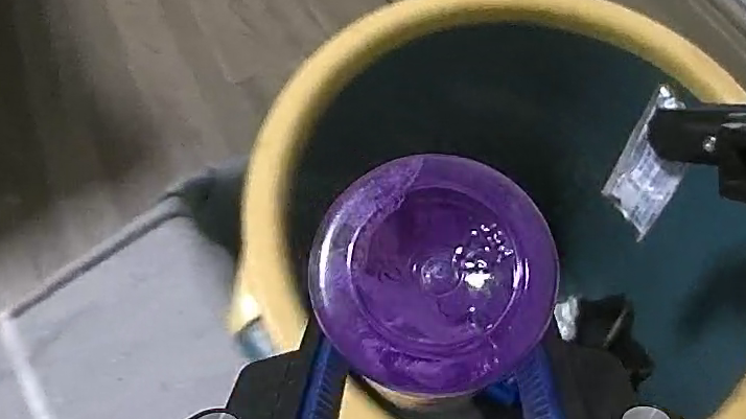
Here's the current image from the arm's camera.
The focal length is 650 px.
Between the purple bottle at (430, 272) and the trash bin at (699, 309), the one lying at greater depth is the trash bin.
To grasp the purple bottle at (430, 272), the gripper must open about 3.9 centimetres.
